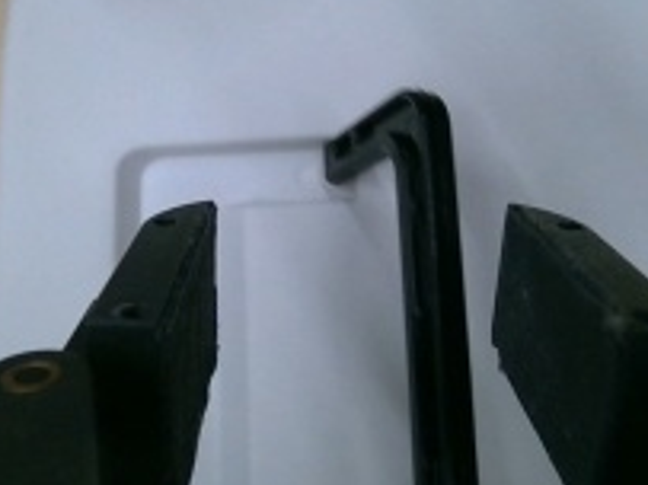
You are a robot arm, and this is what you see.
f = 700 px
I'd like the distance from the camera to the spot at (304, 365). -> I'd say 16.8 cm.
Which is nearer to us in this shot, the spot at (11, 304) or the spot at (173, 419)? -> Closer: the spot at (173, 419)
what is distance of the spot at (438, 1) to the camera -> Somewhere near 17.8 cm.
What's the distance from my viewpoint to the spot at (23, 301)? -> It's about 17.2 cm away.
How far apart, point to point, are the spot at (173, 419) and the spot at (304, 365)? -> It comes to 9.2 cm.
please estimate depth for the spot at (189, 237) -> Roughly 9.2 cm from the viewpoint.
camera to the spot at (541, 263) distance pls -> Estimated at 8.9 cm.
